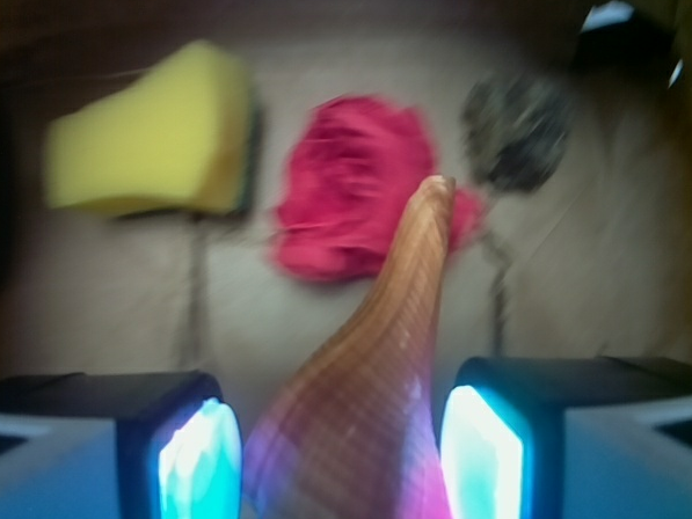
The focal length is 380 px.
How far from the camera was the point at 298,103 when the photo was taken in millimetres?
141

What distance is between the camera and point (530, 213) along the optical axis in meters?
0.146

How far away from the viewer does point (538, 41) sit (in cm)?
14.7

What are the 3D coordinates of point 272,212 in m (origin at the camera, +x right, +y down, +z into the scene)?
(-0.026, -0.017, 0.137)

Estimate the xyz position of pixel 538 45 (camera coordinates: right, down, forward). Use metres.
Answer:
(0.076, -0.084, 0.147)

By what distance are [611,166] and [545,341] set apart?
7.2 centimetres

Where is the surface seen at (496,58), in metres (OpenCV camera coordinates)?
(0.059, -0.079, 0.148)

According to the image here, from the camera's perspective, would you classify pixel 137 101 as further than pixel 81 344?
No

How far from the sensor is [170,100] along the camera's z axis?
0.331ft

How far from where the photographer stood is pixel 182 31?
13.3cm

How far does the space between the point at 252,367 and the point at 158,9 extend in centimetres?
13.3

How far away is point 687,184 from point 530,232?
61mm

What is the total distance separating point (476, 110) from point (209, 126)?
9.3cm

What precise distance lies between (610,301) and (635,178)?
0.047 m

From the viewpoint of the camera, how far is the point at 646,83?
13.6cm

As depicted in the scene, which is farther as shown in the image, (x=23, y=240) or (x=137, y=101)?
(x=23, y=240)

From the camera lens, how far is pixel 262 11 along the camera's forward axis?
13.3 cm

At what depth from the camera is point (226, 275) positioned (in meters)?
0.135

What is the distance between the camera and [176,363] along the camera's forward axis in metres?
0.131
